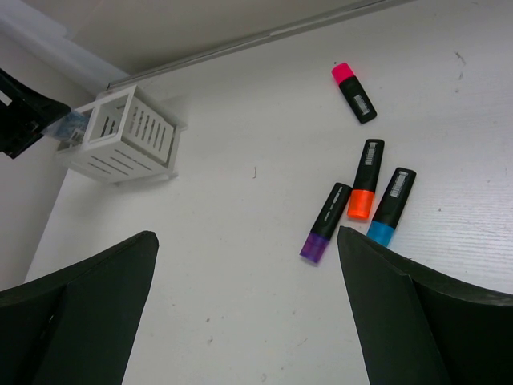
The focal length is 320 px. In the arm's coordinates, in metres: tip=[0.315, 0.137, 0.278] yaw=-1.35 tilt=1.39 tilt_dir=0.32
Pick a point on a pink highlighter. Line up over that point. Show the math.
Pink highlighter: pixel (353, 91)
Going straight down, the gripper lands at: (368, 306)
Error right in the picture ≈ 0.036 m, after correcting for the viewing angle (in raw pixels, the point is left of the landing spot)
Error up in the picture ≈ 0.277 m
Picture right, in the arm's axes = (cos(yaw), sin(yaw)) = (cos(-1.35), sin(-1.35)) = (0.219, -0.976)
Picture up, in the arm's axes = (-sin(yaw), cos(yaw)) = (0.976, 0.219)
Move = error right * picture right + error up * picture up = 0.036 * (0.219, -0.976) + 0.277 * (0.976, 0.219) = (0.278, 0.026) m
Goal = tip + move = (0.315, 0.137) + (0.278, 0.026) = (0.593, 0.163) m
Length of the move = sqrt(0.278^2 + 0.026^2) = 0.279 m
Lined up before moving (within 0.02 m)? 0.279 >= 0.02, so no
